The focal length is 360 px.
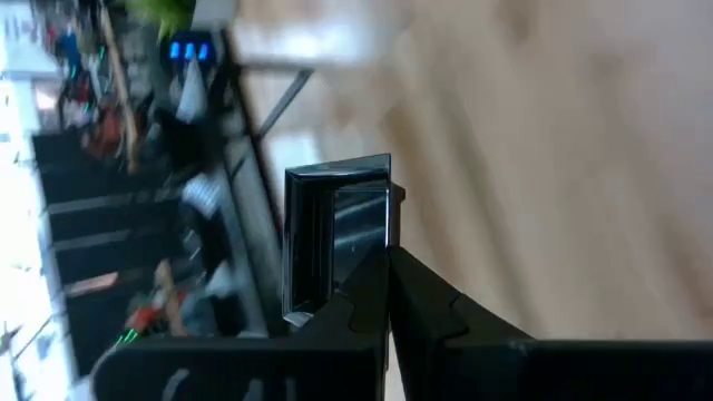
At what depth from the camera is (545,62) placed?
223mm

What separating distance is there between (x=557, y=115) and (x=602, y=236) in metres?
0.078

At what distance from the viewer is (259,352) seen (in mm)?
34

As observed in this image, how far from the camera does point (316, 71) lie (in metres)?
0.445

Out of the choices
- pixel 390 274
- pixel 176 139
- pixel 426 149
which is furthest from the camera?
pixel 176 139

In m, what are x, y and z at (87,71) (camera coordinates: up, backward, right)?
(1.046, -2.831, -2.157)

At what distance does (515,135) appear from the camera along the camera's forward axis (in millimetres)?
247

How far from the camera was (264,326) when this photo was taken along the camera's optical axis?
0.347m

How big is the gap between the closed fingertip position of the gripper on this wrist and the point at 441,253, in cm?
22.4

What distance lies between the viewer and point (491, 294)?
28.5cm

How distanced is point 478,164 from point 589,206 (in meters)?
0.083

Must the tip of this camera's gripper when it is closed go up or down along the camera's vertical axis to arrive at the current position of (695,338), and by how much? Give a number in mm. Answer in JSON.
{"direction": "down", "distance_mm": 51}

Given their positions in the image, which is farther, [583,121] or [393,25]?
[393,25]

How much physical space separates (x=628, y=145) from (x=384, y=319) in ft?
0.654

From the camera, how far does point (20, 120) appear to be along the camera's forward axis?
102.56 inches

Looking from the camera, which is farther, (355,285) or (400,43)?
(400,43)

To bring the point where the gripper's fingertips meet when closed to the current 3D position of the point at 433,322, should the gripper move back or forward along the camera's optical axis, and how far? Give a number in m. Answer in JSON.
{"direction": "back", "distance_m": 0.044}

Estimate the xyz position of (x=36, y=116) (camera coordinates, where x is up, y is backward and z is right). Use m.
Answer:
(0.648, -2.653, -2.402)

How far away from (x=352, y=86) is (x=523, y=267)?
251mm

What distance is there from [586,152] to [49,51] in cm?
369.5

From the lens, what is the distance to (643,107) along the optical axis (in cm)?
18.7

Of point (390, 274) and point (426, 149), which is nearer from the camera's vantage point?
point (390, 274)

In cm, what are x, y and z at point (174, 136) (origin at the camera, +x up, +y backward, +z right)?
(7.3, -39.3, -20.2)

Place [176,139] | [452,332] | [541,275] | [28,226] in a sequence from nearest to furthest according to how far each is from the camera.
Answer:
[452,332] < [541,275] < [176,139] < [28,226]

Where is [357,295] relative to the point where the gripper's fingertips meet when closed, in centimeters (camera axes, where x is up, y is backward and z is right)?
(0.0, 3.7, -1.0)

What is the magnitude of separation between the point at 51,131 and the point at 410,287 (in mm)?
3555

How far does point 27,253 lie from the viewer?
2.535 m
